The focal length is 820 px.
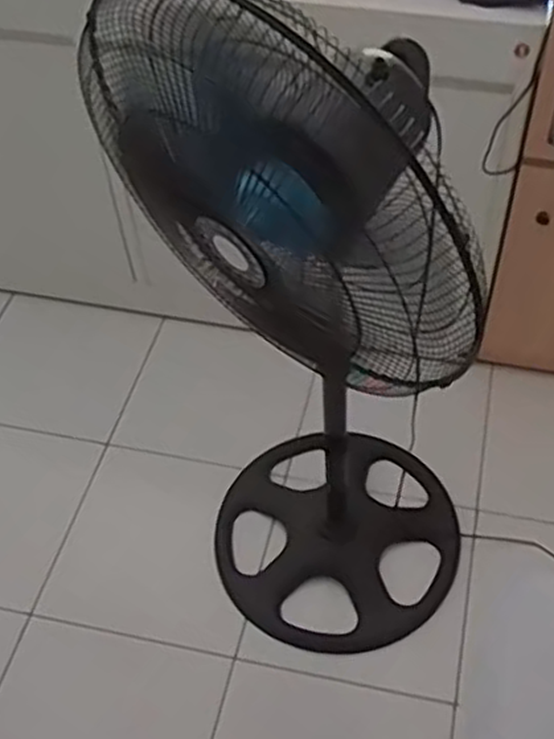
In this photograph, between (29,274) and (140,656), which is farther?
(29,274)

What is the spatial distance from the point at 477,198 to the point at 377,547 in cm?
68.1

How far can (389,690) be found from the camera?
4.595 ft

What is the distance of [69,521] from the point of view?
1.640 meters

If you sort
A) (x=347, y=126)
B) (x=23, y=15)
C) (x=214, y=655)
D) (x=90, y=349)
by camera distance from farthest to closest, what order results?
1. (x=90, y=349)
2. (x=23, y=15)
3. (x=214, y=655)
4. (x=347, y=126)

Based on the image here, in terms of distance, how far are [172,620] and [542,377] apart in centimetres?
94.7

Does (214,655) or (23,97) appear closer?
(214,655)

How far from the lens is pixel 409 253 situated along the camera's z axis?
32.77 inches

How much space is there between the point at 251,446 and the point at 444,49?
0.850m

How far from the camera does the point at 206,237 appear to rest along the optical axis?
2.677 ft

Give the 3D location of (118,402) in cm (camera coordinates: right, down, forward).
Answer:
(-35.6, 7.7, 185.4)

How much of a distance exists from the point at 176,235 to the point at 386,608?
3.029ft

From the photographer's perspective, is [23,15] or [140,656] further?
[23,15]

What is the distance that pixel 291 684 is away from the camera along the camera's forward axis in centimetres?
143.3

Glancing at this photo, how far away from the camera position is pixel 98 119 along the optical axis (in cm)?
87.5

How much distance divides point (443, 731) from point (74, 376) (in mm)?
1120

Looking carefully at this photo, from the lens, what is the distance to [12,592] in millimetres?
1549

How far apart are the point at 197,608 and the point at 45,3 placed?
3.898ft

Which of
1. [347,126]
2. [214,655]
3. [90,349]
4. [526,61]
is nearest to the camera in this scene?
[347,126]

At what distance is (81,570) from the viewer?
5.183 feet

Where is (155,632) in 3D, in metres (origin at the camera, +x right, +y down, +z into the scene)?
(-0.224, 0.488, 1.501)

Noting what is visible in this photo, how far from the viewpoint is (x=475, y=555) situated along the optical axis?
1.526m

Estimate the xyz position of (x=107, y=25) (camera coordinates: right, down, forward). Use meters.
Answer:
(-0.159, -0.324, 0.797)
